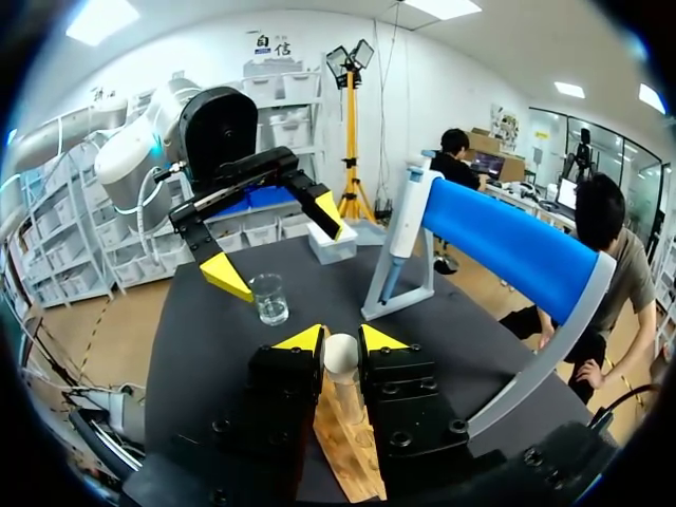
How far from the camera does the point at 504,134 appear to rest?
306.3 cm

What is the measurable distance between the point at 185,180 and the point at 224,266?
69.69 inches

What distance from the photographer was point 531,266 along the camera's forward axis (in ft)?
0.48

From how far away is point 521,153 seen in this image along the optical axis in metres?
3.51

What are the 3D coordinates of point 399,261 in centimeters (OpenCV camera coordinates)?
(7.8, 2.0, 29.8)

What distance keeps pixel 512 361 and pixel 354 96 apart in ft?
6.23

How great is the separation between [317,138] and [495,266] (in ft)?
6.75

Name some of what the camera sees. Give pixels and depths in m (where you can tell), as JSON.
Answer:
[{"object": "beaker", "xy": [269, 297]}, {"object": "pipette", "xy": [404, 227], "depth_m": 0.277}]

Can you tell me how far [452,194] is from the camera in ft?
0.78

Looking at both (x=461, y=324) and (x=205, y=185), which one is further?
(x=461, y=324)

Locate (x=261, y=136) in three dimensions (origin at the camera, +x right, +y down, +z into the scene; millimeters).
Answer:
(-662, -899, 1581)

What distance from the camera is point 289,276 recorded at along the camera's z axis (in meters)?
0.54

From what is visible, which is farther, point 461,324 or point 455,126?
point 455,126

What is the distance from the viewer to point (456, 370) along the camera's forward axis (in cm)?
28.8

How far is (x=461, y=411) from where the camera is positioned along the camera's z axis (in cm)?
22.3

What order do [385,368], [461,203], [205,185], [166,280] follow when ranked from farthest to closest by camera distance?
[166,280]
[461,203]
[205,185]
[385,368]

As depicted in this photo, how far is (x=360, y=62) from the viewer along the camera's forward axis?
127.4cm

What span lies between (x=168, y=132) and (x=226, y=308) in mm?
381
